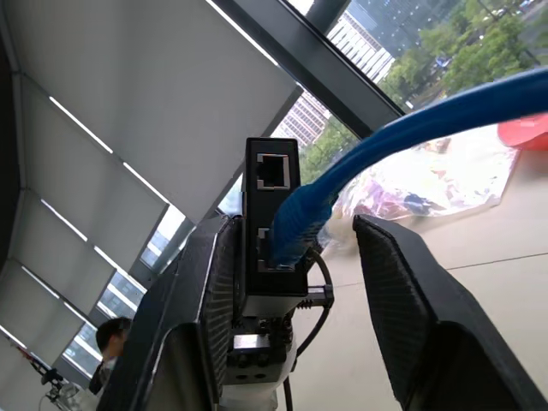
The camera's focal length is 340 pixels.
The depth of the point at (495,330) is 0.061 m.
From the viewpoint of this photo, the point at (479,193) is 0.427 m away.
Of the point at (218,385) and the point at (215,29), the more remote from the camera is the point at (215,29).
